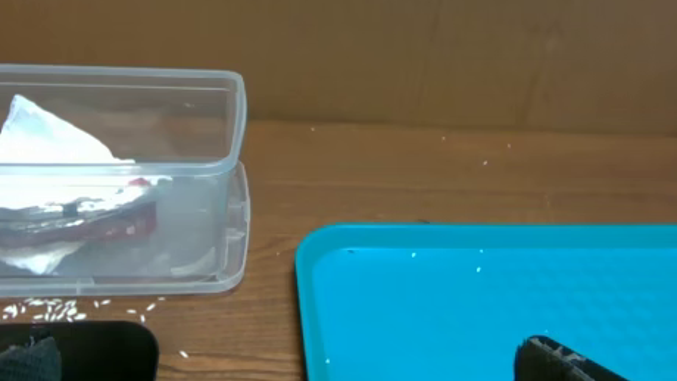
closest to lens, the teal tray located at (392,375) or pixel (356,141)	The teal tray located at (392,375)
depth of pixel (49,325)	0.243 m
depth excess of pixel (642,166) over pixel (459,312)	0.247 m
closest to lens, pixel (481,208) or pixel (115,299)	Pixel (115,299)
